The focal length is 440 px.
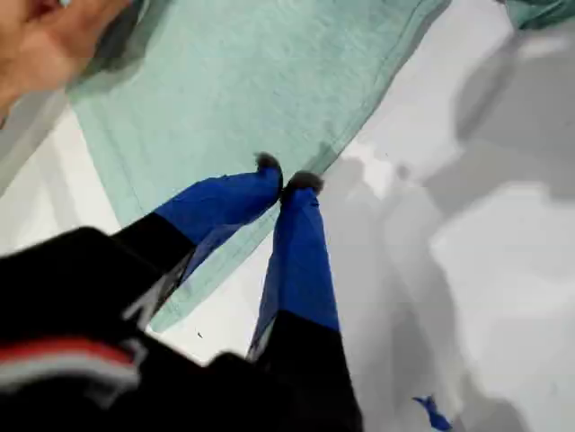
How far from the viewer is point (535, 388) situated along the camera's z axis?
155mm

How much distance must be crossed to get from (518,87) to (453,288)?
7.4cm

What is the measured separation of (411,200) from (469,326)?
0.051 m

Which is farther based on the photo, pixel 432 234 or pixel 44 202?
pixel 44 202

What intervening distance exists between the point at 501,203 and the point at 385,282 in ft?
0.174

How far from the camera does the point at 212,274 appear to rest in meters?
0.242

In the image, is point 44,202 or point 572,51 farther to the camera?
point 44,202

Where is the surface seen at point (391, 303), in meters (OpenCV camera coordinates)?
(0.044, 0.036, 0.181)

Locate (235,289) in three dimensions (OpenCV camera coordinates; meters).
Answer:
(-0.026, 0.039, 0.234)

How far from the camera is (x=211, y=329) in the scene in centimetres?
24.6

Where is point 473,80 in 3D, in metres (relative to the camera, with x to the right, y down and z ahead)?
(0.067, -0.049, 0.159)

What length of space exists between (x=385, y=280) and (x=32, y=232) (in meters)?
0.286

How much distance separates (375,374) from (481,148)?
3.97 inches

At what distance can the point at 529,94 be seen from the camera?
15.0cm

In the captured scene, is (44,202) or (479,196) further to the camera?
(44,202)

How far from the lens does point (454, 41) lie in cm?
16.2

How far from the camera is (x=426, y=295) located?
17.2 cm

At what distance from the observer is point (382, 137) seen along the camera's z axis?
0.586 feet

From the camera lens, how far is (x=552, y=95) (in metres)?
0.147

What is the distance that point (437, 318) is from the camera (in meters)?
0.171

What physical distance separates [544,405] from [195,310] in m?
0.172
